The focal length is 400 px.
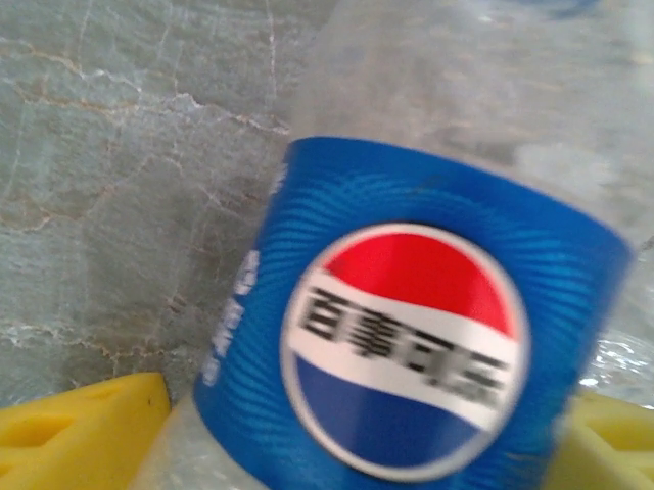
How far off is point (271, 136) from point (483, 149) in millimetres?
58

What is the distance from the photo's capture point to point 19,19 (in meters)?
0.085

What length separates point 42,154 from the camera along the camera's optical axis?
0.087 m

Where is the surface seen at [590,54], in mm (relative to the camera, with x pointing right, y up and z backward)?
(77, 55, -114)

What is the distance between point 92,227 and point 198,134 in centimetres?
3.2

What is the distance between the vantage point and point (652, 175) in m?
0.118

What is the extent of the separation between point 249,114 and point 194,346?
0.057 metres

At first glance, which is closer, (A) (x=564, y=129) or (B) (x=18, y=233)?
(B) (x=18, y=233)

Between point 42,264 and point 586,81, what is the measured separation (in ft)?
0.490

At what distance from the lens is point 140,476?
0.279ft

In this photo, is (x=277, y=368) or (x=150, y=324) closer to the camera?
(x=277, y=368)

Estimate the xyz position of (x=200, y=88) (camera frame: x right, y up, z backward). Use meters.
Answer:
(-0.028, 0.037, -0.093)

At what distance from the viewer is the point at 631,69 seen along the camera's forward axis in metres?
0.117

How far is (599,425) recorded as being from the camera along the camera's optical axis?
0.223 ft

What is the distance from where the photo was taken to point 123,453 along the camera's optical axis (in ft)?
0.259

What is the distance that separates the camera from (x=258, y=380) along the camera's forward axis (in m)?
0.052

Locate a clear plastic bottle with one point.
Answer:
(409, 337)

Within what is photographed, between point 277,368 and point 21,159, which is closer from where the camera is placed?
point 277,368
